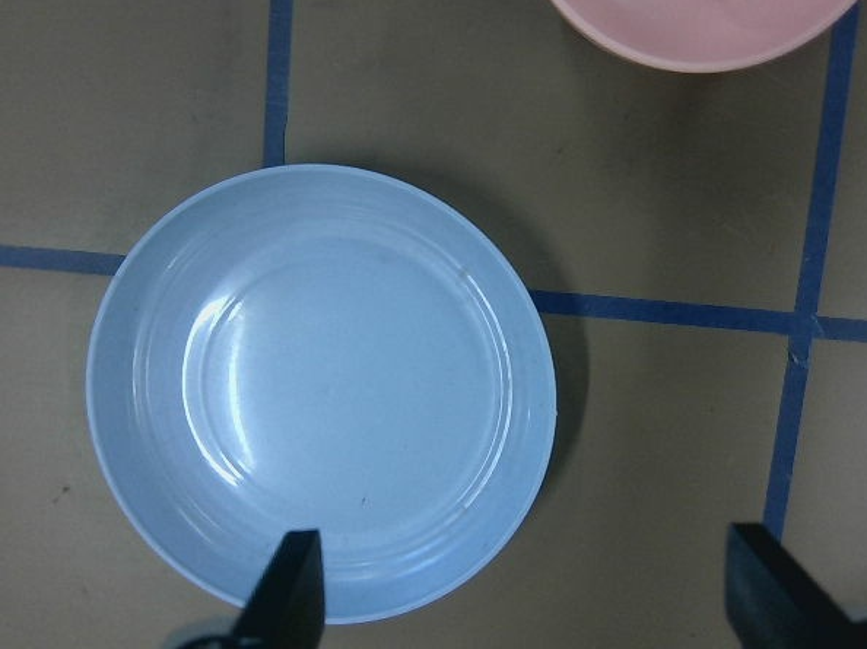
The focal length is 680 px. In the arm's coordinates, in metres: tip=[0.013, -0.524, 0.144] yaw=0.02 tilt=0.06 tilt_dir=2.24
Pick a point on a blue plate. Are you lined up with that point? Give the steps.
Blue plate: at (318, 356)
Spot straight below the gripper: (510, 410)
Offset right in the image ≈ -0.086 m
Offset up in the image ≈ 0.025 m
Image right, in the arm's axes = (cos(yaw), sin(yaw)) = (cos(0.02), sin(0.02)) = (1.000, 0.020)
Image up, in the arm's axes = (-sin(yaw), cos(yaw)) = (-0.020, 1.000)
Move = offset right · image right + offset up · image up = -0.086 · (1.000, 0.020) + 0.025 · (-0.020, 1.000) = (-0.086, 0.023) m
Target = tip + move = (0.013, -0.524) + (-0.086, 0.023) = (-0.073, -0.501) m
Length of the move = √((-0.086)² + 0.023²) = 0.089 m
Lined up (within 0.02 m)? 0.089 ≥ 0.02, so no
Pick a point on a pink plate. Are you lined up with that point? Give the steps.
Pink plate: at (692, 10)
Spot straight below the gripper: (510, 410)
Offset right in the image ≈ 0.076 m
Offset up in the image ≈ 0.166 m
Image right, in the arm's axes = (cos(yaw), sin(yaw)) = (cos(0.02), sin(0.02)) = (1.000, 0.020)
Image up, in the arm's axes = (-sin(yaw), cos(yaw)) = (-0.020, 1.000)
Move = offset right · image right + offset up · image up = 0.076 · (1.000, 0.020) + 0.166 · (-0.020, 1.000) = (0.073, 0.168) m
Target = tip + move = (0.013, -0.524) + (0.073, 0.168) = (0.086, -0.356) m
Length of the move = √(0.073² + 0.168²) = 0.183 m
Lined up (within 0.02 m)? 0.183 ≥ 0.02, so no
